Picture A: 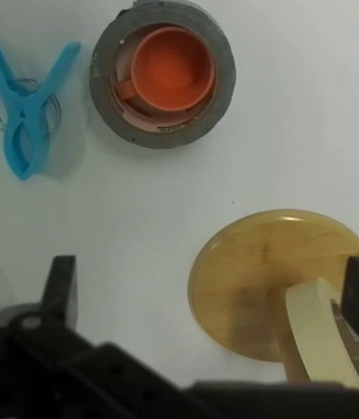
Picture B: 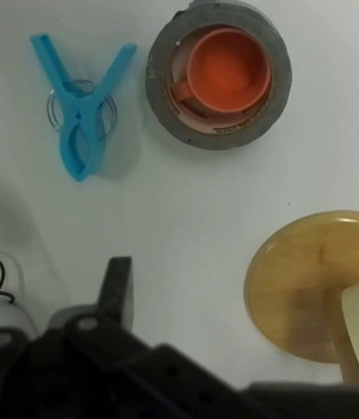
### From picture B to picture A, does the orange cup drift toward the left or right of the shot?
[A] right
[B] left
[B]

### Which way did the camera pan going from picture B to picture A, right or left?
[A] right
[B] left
[A]

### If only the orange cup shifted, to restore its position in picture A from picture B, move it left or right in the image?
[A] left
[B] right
[A]

